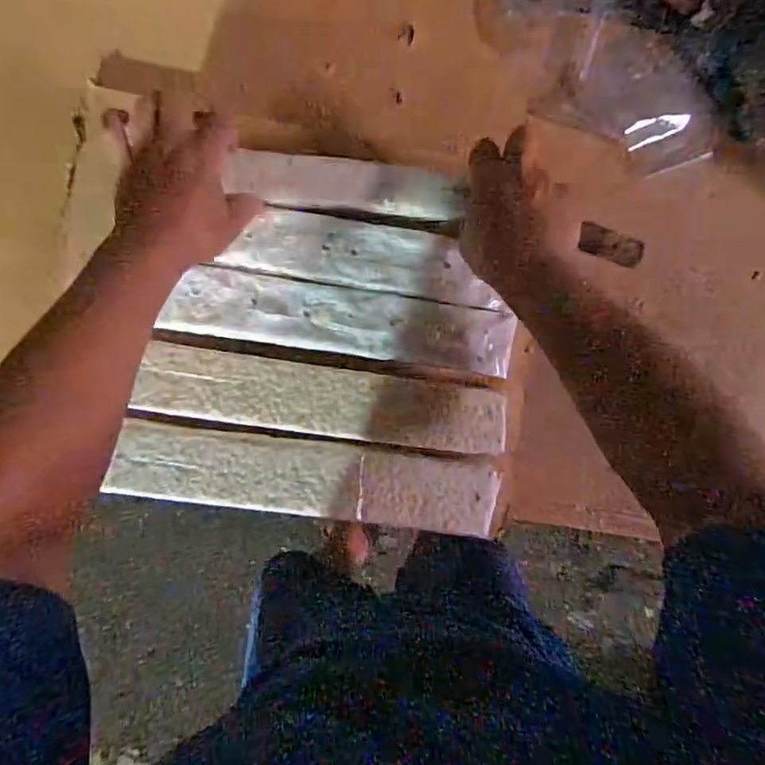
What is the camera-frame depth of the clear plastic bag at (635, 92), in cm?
55.7
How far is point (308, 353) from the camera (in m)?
0.494
